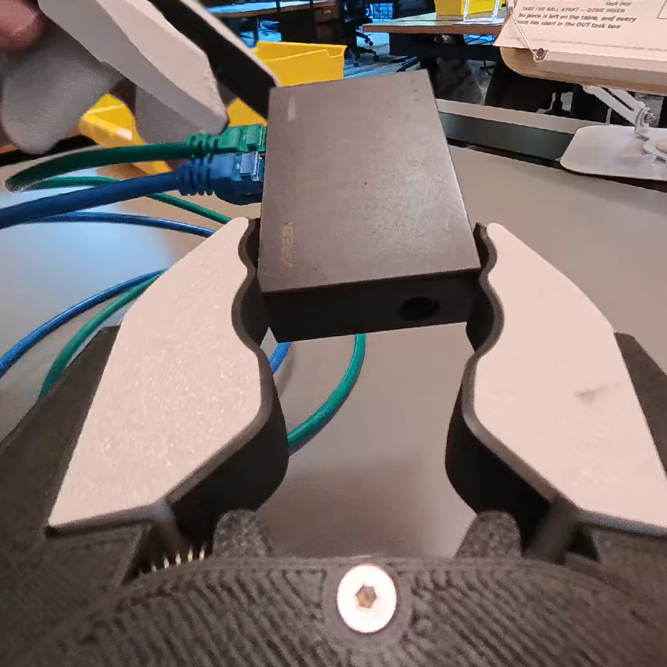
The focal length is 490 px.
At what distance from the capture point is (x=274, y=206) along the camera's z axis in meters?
0.12

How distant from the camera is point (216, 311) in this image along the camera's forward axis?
0.315 feet

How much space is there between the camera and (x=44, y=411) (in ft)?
0.26

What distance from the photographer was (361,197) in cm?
12.3

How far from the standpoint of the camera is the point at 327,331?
12.5 centimetres

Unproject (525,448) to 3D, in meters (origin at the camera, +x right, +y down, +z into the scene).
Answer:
(0.028, 0.015, 0.071)

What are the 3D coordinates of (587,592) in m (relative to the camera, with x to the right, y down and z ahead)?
(0.027, 0.026, 0.054)

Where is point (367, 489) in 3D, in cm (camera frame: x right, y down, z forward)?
(1.5, 5.9, 20.8)

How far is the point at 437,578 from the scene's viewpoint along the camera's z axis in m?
0.06

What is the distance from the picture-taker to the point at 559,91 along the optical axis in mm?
2112

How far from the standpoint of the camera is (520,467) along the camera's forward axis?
6.9 cm

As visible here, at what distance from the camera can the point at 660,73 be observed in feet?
1.05
